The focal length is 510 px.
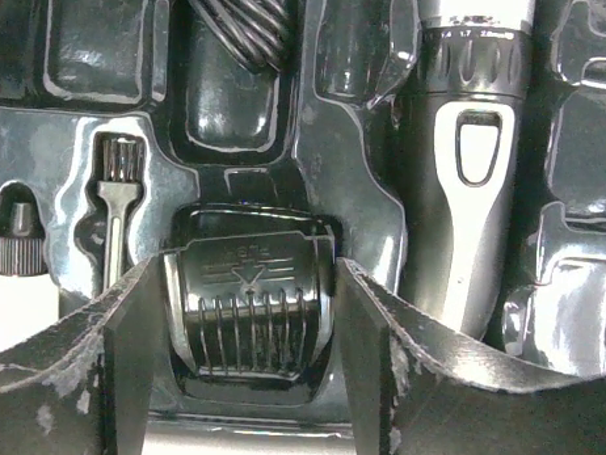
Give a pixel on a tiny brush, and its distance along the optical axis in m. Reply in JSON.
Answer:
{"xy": [117, 201], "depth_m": 0.152}

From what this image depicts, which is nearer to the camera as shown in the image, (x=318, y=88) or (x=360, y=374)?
(x=360, y=374)

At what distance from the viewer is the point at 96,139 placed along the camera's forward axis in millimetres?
148

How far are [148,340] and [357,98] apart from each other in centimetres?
9.2

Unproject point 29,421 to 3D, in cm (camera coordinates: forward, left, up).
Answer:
(5.9, 3.3, -2.3)

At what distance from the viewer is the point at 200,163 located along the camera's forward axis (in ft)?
0.52

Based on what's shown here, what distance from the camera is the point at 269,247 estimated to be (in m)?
0.15

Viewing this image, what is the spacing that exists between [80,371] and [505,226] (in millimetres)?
136

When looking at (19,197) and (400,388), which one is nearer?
(400,388)

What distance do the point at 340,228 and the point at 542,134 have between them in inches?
2.75

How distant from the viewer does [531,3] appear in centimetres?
16.1

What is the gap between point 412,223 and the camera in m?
0.17

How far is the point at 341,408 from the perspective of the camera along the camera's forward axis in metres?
0.16

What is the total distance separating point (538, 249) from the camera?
16.8 cm

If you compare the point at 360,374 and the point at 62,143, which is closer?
the point at 360,374

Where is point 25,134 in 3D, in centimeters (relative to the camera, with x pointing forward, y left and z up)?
(14.5, 8.3, 2.8)

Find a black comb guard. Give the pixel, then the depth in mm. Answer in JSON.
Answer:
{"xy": [252, 293], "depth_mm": 146}

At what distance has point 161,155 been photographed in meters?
0.15

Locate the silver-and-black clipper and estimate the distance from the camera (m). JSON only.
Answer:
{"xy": [475, 81], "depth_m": 0.158}

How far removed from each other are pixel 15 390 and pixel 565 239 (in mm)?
160
